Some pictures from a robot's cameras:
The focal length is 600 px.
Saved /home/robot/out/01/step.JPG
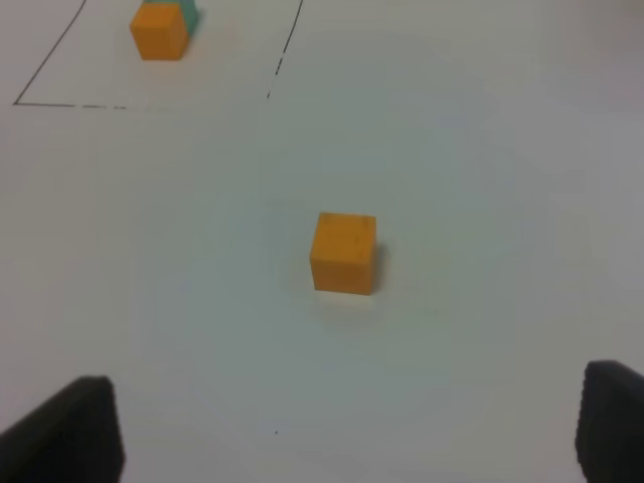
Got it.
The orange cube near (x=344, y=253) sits 38.9 centimeters from the camera.
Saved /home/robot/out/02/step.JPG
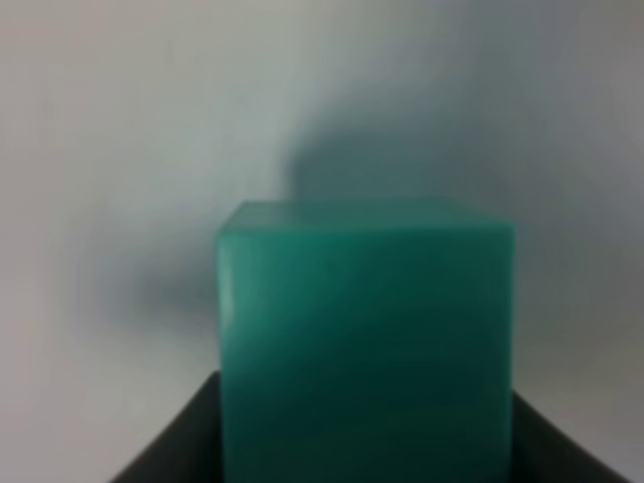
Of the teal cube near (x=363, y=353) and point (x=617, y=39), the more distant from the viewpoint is point (x=617, y=39).
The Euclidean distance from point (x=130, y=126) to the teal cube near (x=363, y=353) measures 8.7 centimeters.
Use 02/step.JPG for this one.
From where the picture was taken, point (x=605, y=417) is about 10.1 centimeters away.
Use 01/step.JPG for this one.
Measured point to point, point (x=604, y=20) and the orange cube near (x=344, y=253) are 40.0 centimeters apart.
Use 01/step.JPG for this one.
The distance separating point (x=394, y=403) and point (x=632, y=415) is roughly 27.1 centimeters.
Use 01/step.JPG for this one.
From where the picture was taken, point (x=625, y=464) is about 10.3 centimeters away.
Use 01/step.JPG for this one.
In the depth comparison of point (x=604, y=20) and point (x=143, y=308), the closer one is point (x=143, y=308).
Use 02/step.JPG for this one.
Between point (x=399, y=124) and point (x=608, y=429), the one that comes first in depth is point (x=608, y=429).
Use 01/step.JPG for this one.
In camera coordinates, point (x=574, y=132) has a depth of 49.7 centimeters.
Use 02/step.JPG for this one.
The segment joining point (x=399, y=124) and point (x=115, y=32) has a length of 6.9 centimeters.
